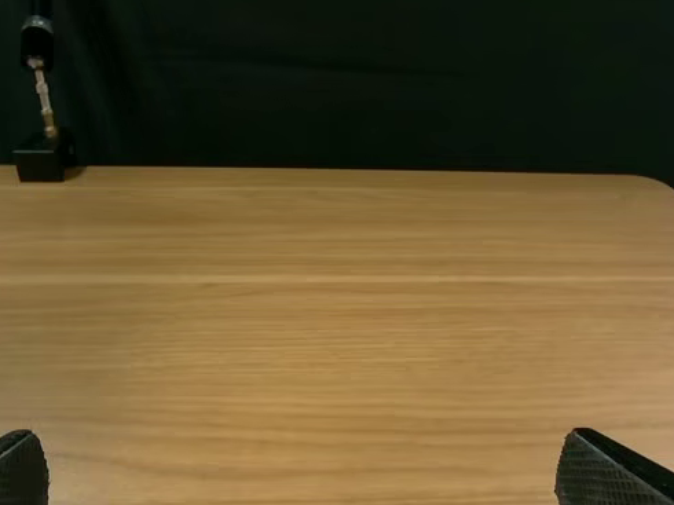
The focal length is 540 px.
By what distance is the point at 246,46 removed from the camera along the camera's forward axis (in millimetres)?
656

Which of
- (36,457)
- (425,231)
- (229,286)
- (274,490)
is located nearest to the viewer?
(36,457)

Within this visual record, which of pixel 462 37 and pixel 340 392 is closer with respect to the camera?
pixel 340 392

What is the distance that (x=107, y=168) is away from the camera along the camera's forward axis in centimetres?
58.5

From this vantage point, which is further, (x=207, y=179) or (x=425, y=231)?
(x=207, y=179)

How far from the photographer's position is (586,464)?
0.287 ft

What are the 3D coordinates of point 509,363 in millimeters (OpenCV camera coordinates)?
(111, 72, 351)

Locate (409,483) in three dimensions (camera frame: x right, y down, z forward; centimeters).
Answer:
(3.6, 11.5, 26.6)

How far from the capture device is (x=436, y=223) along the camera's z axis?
20.48 inches

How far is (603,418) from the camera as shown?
1.037 feet

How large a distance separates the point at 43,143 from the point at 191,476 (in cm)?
44.5

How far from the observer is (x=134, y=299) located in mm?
380

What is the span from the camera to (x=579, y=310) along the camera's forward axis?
41.0 centimetres

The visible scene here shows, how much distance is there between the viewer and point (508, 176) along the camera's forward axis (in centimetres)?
63.8

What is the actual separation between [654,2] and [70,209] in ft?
2.314

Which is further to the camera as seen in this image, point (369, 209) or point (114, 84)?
point (114, 84)

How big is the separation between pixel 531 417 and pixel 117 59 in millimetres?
613

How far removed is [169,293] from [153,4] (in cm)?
41.3

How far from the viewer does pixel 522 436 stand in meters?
0.299

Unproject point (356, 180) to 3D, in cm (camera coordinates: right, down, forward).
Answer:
(2.1, -7.9, 59.7)

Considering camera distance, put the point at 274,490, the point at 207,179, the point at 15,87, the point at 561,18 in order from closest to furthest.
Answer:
the point at 274,490, the point at 207,179, the point at 15,87, the point at 561,18

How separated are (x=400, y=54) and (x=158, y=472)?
573 mm

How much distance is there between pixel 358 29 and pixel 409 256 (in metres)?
0.337
